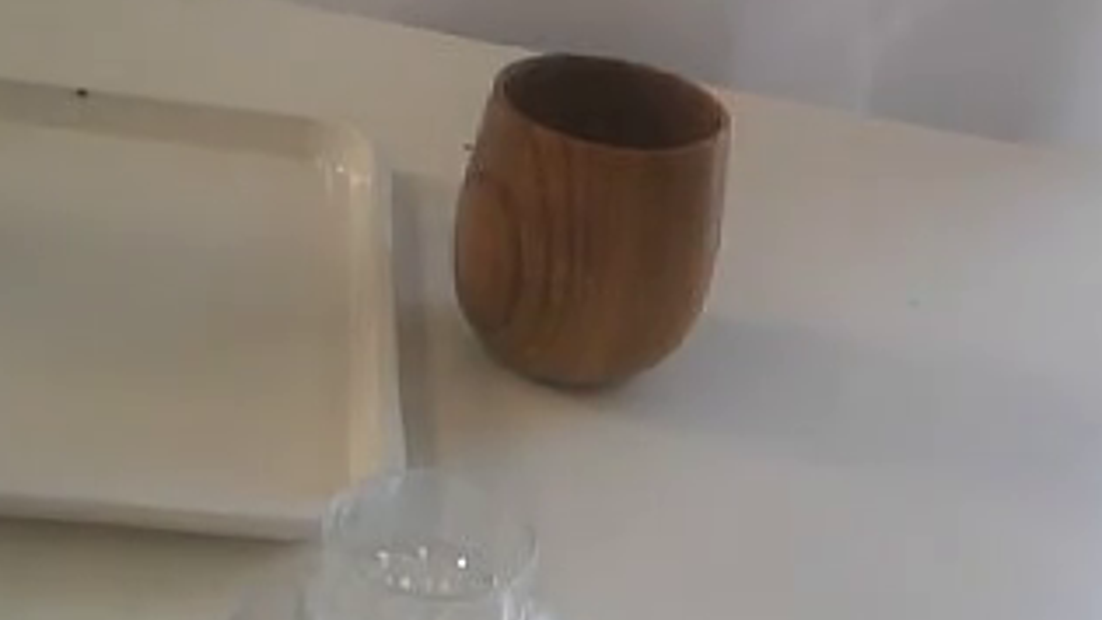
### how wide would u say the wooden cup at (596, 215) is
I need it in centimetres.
It's about 7.4 centimetres across.

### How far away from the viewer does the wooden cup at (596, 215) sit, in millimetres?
463 millimetres or so.

